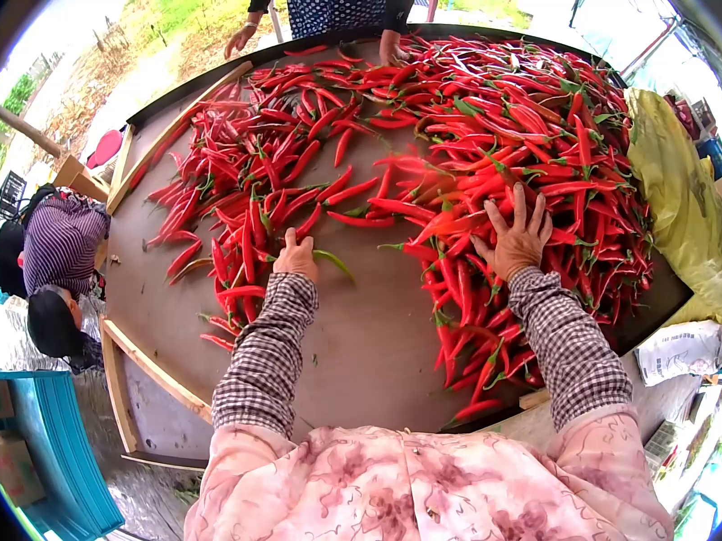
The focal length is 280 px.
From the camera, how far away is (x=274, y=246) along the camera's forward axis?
541 mm

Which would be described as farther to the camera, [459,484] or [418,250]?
[418,250]

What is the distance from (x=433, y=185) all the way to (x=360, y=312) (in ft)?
0.932

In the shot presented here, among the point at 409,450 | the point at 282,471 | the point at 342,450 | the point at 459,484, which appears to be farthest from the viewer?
the point at 342,450

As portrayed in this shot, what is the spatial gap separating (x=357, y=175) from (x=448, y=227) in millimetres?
253

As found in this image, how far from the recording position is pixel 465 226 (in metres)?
0.418

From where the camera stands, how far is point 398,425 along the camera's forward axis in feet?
1.610

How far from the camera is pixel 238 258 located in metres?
0.533

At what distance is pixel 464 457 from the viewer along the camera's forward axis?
0.203m

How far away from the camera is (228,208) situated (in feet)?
1.894

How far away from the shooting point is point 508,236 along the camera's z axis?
39.2 cm

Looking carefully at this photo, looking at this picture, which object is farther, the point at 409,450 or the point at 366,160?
the point at 366,160

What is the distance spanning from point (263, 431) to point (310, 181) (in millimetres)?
498

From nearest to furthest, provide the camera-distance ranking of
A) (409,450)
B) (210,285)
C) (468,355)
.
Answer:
(409,450) < (468,355) < (210,285)

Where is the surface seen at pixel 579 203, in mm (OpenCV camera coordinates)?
(386, -123, 370)

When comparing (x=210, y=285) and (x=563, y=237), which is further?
(x=210, y=285)

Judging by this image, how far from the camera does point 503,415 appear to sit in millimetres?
452

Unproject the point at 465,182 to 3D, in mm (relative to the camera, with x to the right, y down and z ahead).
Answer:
(192, -164, 472)

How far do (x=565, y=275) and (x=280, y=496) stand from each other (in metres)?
0.514

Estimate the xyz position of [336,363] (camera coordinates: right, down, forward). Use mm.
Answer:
(-48, 175, 501)

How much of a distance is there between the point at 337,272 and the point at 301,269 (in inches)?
3.75

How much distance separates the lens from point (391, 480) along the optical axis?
176 millimetres

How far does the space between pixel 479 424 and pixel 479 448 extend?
0.292 m
